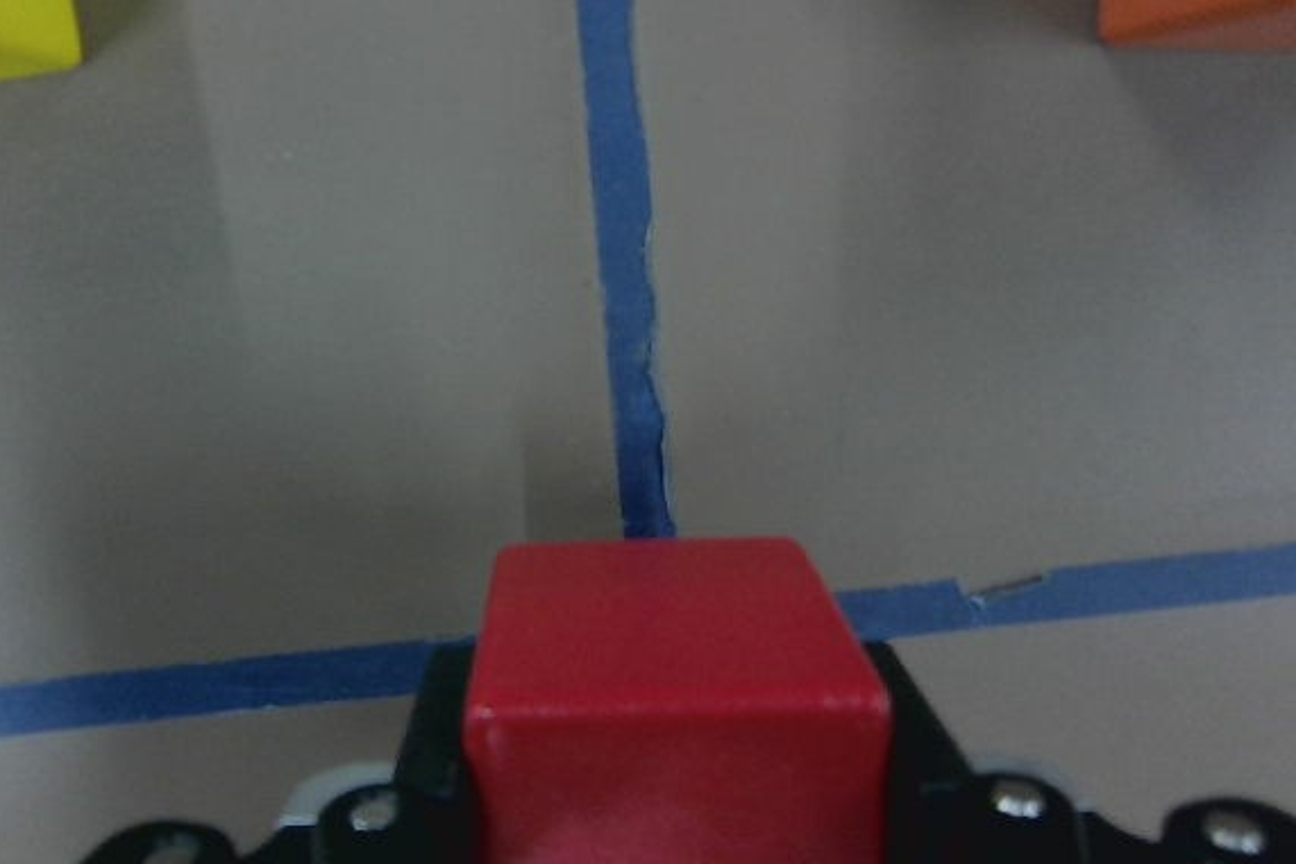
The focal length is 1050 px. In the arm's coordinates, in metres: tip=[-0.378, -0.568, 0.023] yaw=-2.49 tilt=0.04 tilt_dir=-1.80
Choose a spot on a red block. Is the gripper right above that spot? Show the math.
Red block: at (677, 699)
Going straight down, the gripper lands at: (657, 700)
Error right in the image ≈ 0.000 m
Error up in the image ≈ 0.012 m
Image right, in the arm's axes = (cos(yaw), sin(yaw)) = (cos(-2.49), sin(-2.49)) = (-0.795, -0.606)
Image up, in the arm's axes = (-sin(yaw), cos(yaw)) = (0.606, -0.795)
Move = error right * image right + error up * image up = 0.000 * (-0.795, -0.606) + 0.012 * (0.606, -0.795) = (0.007, -0.010) m
New position = tip + move = (-0.378, -0.568) + (0.007, -0.010) = (-0.371, -0.578) m
Length of the move = sqrt(0.007^2 + (-0.010)^2) = 0.012 m
Lined up (within 0.02 m)? 0.012 < 0.02, so yes
